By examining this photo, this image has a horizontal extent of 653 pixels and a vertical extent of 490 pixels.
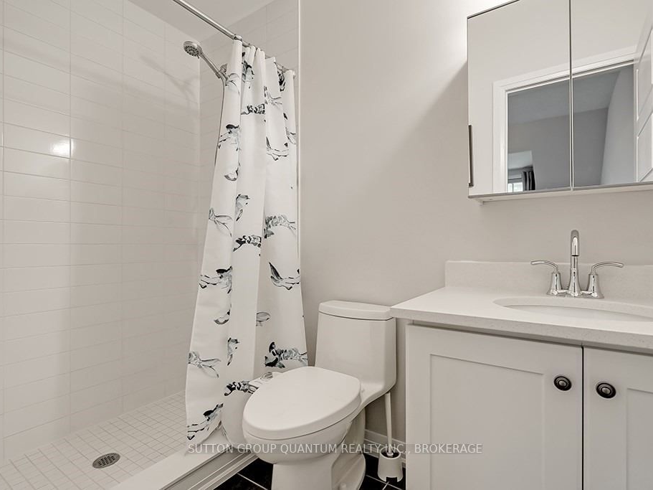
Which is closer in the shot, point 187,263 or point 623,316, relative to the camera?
point 623,316

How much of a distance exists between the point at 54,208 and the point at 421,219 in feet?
5.86

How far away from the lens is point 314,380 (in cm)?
137

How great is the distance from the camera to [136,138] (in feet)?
7.05

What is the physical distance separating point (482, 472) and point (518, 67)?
1.29 m

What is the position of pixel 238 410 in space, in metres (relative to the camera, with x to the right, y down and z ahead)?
(-0.38, 0.72, 1.56)

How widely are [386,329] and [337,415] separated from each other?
0.43m

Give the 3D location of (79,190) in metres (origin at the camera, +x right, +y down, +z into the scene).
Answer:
(-1.29, -0.28, 1.89)

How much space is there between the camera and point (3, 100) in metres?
1.63

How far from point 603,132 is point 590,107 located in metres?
0.09

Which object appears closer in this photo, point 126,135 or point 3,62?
point 3,62

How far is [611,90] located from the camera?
1080 millimetres

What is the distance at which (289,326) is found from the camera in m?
1.71

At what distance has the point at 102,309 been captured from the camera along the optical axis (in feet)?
6.49

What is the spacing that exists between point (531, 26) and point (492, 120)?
1.05 feet

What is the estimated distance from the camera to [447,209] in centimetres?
146

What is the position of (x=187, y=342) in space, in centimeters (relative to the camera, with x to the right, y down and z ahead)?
(-93, 66, 241)

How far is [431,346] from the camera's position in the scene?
3.21 ft

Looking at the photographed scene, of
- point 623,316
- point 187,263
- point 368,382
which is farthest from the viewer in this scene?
point 187,263

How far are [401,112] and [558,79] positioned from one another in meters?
0.60

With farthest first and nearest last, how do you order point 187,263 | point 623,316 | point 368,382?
point 187,263 → point 368,382 → point 623,316

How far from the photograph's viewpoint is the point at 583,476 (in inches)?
30.9

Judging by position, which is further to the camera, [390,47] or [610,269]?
[390,47]
